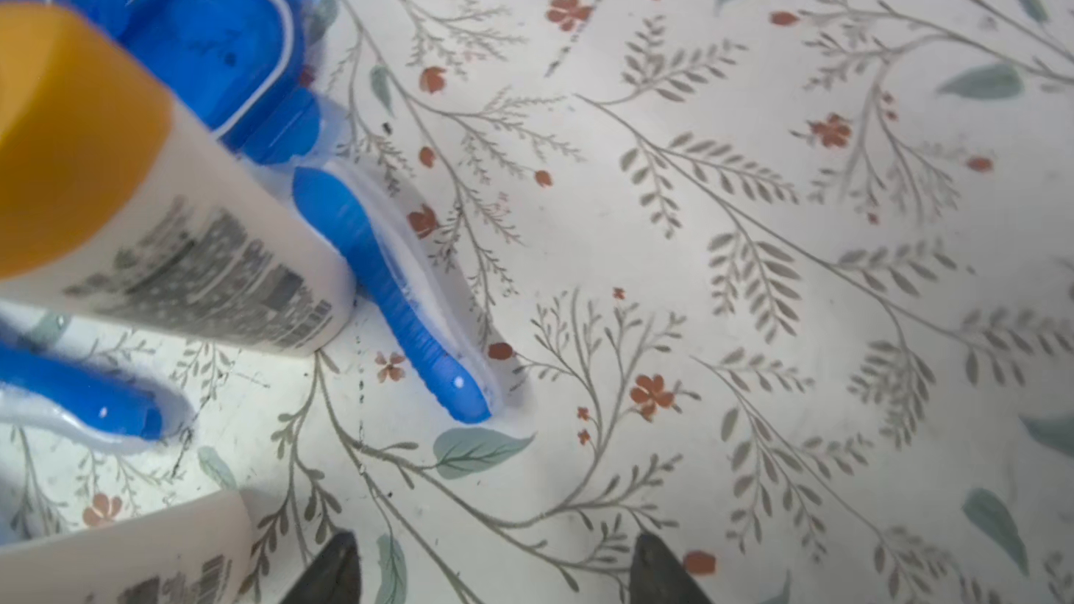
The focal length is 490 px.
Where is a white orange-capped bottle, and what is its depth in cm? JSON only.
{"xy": [7, 162], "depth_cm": 6.1}
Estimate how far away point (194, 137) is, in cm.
8.3
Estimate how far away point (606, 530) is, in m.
0.154
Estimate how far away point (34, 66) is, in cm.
6.1
